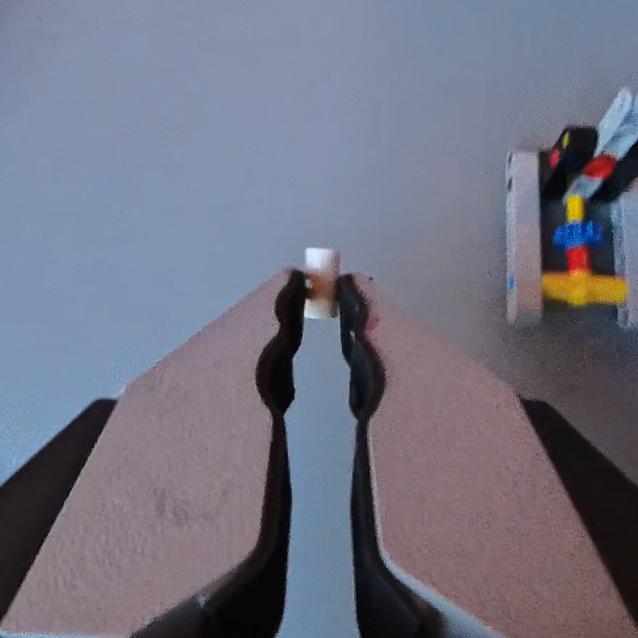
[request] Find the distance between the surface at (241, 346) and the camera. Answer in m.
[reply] around 0.106m
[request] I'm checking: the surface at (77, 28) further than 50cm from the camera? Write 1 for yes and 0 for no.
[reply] 0
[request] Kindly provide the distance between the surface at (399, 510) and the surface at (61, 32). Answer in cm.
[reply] around 20.2cm
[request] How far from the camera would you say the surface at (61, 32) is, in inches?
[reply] around 8.4in
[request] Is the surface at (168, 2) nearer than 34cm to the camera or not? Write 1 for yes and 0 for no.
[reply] 1
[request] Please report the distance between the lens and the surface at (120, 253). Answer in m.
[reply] around 0.200m
